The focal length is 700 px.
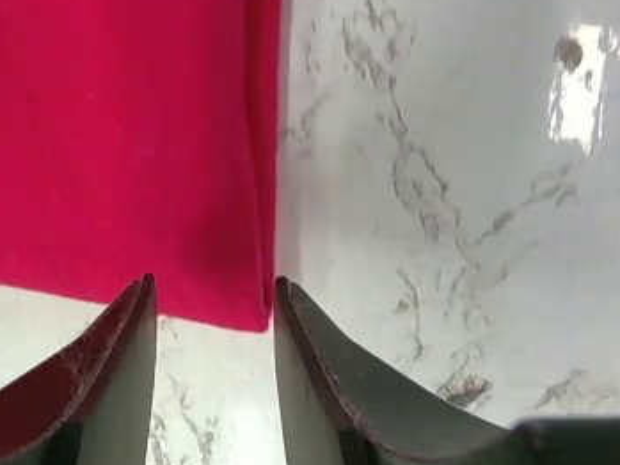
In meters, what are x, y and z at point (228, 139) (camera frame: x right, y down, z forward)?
(-0.019, -0.021, 0.158)

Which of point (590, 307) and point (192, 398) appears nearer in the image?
point (590, 307)

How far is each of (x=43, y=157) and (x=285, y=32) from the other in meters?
0.07

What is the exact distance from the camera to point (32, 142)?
0.17 meters

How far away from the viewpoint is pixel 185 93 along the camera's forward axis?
0.15 meters

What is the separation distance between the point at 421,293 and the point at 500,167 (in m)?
0.04

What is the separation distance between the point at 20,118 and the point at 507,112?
0.12 meters

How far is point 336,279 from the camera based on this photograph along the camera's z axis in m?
0.17

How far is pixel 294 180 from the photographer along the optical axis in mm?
165

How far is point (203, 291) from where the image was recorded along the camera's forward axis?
178 mm

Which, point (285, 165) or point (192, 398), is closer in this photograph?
point (285, 165)

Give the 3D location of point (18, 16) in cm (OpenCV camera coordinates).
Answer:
(-6.9, -5.1, 15.6)

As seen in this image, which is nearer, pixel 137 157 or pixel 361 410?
pixel 361 410

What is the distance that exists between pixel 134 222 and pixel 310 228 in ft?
0.15

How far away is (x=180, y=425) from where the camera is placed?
20.6 centimetres

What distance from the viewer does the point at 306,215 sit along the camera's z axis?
0.17m

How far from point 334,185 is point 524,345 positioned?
57mm

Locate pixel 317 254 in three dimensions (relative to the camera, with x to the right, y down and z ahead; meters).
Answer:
(0.001, 0.005, 0.172)

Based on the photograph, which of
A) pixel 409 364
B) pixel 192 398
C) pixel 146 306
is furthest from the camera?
pixel 192 398

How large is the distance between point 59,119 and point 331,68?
0.224ft

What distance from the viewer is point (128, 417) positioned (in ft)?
0.34

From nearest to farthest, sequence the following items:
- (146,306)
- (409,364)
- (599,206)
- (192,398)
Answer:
(146,306), (599,206), (409,364), (192,398)

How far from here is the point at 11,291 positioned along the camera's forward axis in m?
0.20
